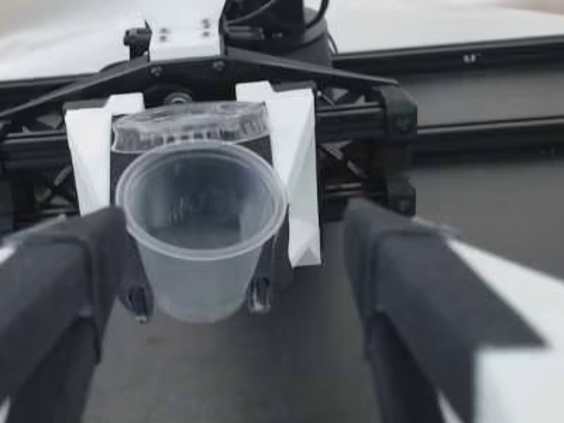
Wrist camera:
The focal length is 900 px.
Comparing the surface at (165, 358) with the surface at (40, 7), the object at greater depth is the surface at (40, 7).
Between the surface at (206, 209) and the surface at (539, 206), the more distant from the lens is the surface at (539, 206).
From where the picture was taken, the surface at (202, 330) is about 0.54 metres away.
The camera sees the surface at (333, 346) at a depth of 0.52 metres.
The real-world distance between the surface at (525, 114) and the surface at (165, 358) is approximately 0.39 metres.
Measured point to point, the surface at (206, 209) and the surface at (333, 346) are 0.29 metres apart.
The surface at (525, 114) is at a depth of 0.75 metres.
